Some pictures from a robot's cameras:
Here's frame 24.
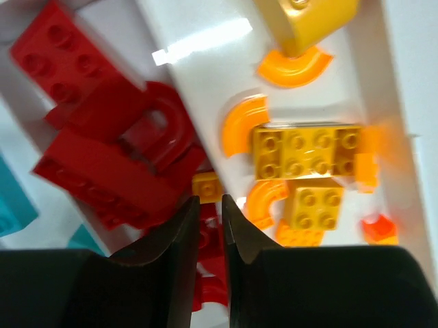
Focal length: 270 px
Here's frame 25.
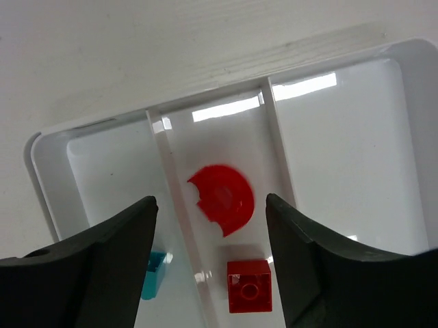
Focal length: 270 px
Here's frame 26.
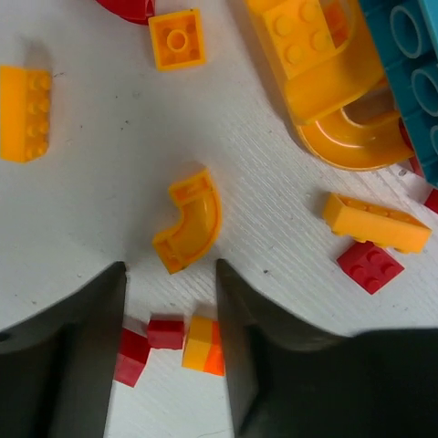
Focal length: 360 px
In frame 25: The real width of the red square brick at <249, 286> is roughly 3.3 cm.
